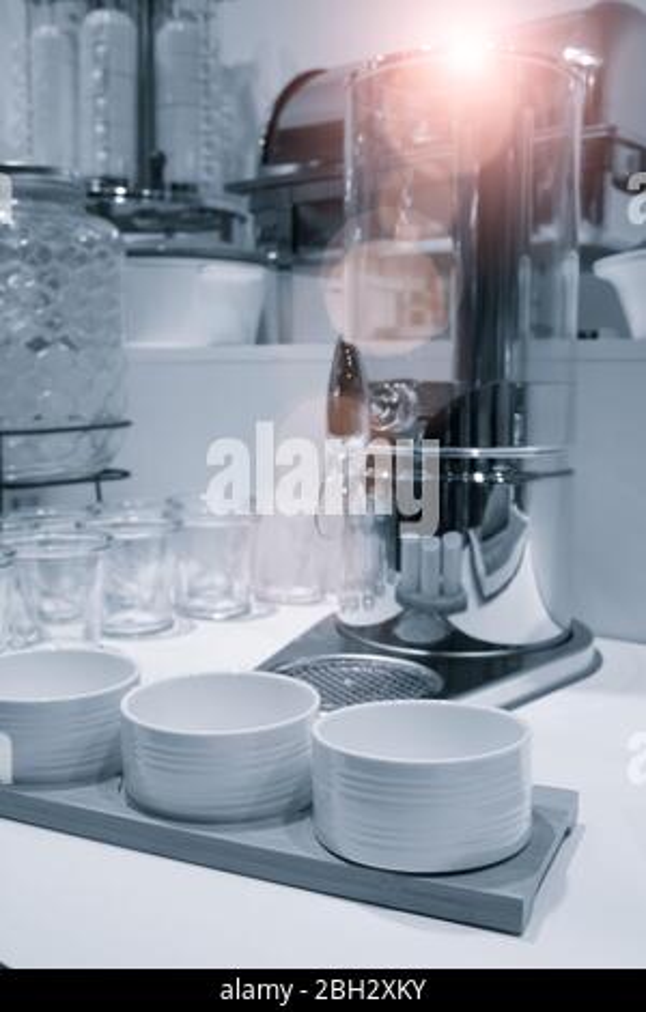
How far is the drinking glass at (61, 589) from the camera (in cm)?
91.1
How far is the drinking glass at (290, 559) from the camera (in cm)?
106.4
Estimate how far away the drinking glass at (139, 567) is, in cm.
96.9
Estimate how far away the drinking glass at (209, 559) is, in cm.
102.1
